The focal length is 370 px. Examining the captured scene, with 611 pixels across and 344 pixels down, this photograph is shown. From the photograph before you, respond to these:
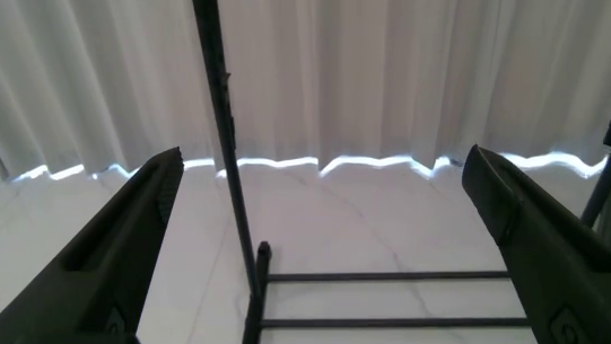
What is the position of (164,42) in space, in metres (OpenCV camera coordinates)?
(-0.508, -0.470, 1.287)

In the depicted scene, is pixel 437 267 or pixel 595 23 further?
pixel 595 23

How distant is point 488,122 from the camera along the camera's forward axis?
1.378 meters

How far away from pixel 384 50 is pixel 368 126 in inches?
11.97

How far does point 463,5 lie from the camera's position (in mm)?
1180

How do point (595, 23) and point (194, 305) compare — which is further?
point (595, 23)

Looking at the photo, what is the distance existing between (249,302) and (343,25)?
94.6 centimetres

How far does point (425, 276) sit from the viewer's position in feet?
3.255

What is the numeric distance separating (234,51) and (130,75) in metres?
0.430

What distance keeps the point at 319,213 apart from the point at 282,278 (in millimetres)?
314

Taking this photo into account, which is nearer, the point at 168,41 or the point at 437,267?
the point at 437,267

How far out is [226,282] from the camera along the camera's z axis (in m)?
1.015

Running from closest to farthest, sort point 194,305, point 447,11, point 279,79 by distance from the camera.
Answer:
point 194,305
point 447,11
point 279,79

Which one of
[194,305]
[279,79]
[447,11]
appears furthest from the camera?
[279,79]

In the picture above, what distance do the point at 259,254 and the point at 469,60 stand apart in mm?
969

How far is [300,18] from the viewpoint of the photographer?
4.069ft

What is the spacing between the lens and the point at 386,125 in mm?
1445

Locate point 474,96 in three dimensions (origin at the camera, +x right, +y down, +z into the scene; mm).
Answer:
(614, -275, 1323)

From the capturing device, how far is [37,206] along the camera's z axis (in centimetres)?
134.3

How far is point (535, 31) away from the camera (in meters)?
1.229

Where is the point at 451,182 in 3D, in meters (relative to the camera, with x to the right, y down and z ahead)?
(0.555, 0.038, 1.394)

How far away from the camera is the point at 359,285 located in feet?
3.224

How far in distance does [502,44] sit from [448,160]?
477 millimetres
